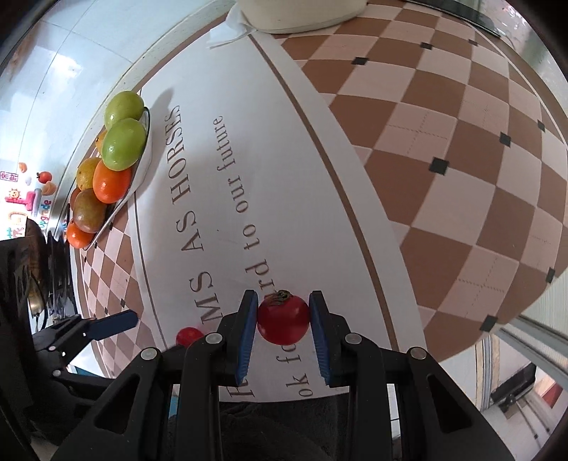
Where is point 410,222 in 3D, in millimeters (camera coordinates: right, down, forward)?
(82, -12, 124)

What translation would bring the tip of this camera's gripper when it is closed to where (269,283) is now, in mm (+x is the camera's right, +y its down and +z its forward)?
(-10, -6, 28)

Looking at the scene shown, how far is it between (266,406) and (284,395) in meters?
0.023

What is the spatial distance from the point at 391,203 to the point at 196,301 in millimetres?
177

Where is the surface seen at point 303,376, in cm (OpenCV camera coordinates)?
(1.6, 10.2, 14.2)

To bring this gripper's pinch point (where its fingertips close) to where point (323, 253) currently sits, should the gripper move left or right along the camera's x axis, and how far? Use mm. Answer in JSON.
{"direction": "right", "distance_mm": 26}

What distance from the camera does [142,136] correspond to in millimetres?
180

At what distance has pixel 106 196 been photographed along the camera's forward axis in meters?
0.198

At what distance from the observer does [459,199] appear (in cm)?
11.0

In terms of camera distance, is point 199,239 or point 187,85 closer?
point 199,239

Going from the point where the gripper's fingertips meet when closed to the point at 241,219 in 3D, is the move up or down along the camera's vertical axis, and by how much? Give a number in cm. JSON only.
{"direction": "up", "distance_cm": 5.3}

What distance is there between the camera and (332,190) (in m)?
0.144

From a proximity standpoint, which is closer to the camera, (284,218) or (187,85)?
(284,218)

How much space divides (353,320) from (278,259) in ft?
0.220

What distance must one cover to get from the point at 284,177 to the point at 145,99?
32.6 cm

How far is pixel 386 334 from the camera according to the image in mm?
124

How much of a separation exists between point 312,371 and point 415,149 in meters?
0.176

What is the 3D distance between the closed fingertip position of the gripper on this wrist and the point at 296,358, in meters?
0.054

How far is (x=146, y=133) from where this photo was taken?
18.6 cm

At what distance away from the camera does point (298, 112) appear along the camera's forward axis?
0.513 ft

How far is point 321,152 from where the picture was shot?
148 mm

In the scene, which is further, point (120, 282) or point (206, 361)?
point (120, 282)

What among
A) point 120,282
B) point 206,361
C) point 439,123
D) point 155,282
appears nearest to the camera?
point 206,361

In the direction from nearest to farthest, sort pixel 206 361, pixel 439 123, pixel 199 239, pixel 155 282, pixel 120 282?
pixel 206 361
pixel 439 123
pixel 199 239
pixel 155 282
pixel 120 282

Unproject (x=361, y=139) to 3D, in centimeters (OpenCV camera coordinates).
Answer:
(5.6, -7.3, 13.7)

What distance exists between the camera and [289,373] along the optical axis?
14.7 cm

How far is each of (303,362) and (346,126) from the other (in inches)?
6.97
